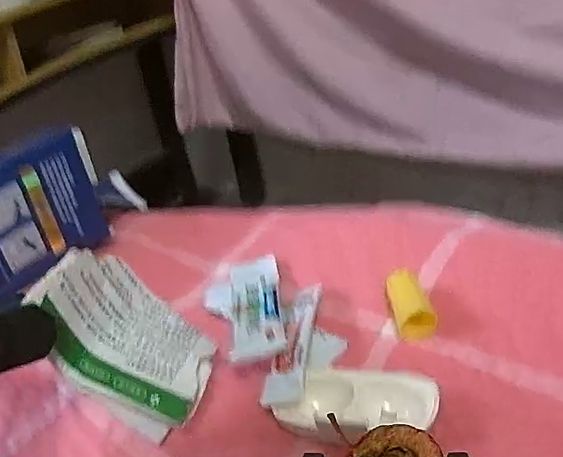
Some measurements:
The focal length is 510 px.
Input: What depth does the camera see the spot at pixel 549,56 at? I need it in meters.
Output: 0.732
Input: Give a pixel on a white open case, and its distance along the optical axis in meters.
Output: 359,402, 0.156 m
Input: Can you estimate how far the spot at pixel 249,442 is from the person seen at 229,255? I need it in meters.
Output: No person in this image.
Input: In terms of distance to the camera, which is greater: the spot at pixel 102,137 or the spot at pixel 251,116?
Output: spot at pixel 102,137
